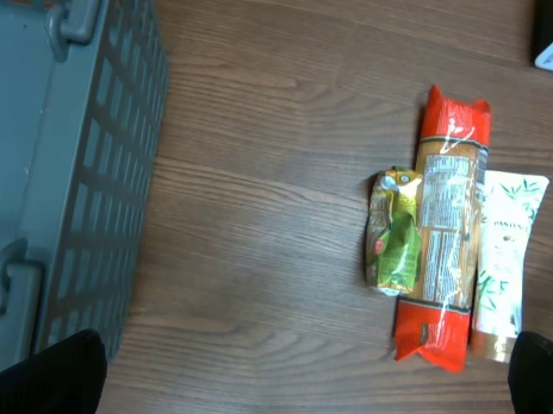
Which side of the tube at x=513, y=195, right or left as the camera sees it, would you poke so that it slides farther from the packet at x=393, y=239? left
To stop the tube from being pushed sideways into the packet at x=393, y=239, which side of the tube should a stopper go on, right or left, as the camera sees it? left
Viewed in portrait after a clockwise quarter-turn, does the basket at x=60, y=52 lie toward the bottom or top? top
